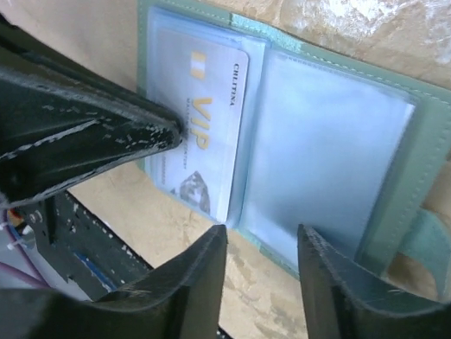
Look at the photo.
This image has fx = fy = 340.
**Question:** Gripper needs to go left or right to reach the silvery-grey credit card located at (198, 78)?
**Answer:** Hmm, left.

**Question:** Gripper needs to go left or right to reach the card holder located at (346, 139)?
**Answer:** Hmm, right.

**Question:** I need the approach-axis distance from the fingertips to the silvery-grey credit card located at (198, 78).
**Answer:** Close to 5.6 cm.

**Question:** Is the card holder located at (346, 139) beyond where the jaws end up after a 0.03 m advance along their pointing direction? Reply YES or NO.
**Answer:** NO

